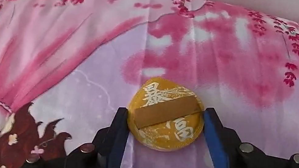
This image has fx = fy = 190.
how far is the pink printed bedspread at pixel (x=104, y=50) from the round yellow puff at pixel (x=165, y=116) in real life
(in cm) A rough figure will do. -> About 9 centimetres.
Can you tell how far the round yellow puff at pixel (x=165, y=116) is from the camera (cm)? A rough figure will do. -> 11 centimetres or so.
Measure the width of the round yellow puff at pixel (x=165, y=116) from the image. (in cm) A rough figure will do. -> It measures about 5 centimetres.
